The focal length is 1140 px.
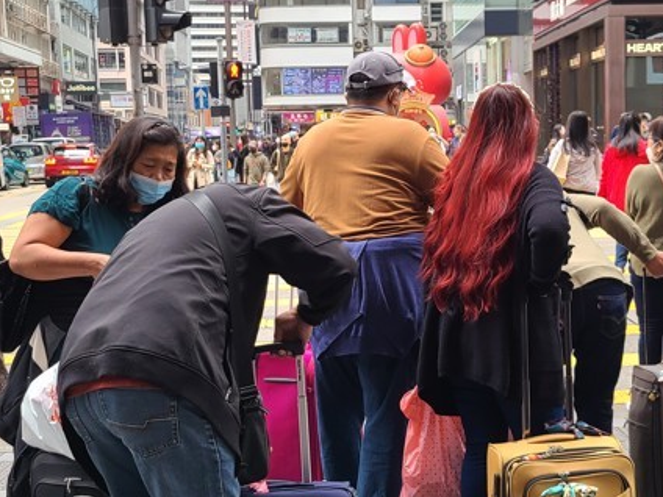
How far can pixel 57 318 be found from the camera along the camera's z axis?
4.47 metres

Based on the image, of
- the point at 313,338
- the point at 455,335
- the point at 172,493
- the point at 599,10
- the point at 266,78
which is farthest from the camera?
the point at 266,78

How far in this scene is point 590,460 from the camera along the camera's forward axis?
3.75 meters

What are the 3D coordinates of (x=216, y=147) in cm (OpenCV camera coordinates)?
(-391, -349, 4045)

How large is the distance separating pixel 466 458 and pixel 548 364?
1.56ft

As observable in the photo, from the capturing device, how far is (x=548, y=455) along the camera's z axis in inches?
149

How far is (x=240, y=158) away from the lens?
1060 inches

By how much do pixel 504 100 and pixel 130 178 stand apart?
4.55 ft

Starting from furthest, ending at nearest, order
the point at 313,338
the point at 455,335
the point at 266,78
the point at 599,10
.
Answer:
the point at 266,78
the point at 599,10
the point at 313,338
the point at 455,335

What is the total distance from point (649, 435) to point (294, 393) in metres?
1.64

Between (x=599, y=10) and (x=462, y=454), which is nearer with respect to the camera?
(x=462, y=454)

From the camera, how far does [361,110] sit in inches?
188

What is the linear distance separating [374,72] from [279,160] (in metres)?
16.6

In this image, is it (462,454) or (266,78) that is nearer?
(462,454)

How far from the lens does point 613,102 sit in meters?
24.4

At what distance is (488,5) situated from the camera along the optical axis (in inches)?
1690

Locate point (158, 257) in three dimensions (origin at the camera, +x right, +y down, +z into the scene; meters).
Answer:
(-0.45, 0.02, 3.14)

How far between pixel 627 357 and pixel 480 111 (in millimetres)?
5636

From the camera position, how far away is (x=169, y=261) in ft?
10.2

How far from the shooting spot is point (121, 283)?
3.13 metres

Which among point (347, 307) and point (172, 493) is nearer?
point (172, 493)

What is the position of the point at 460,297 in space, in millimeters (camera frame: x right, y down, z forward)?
(453, 173, 3990)

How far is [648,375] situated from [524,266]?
4.49 ft
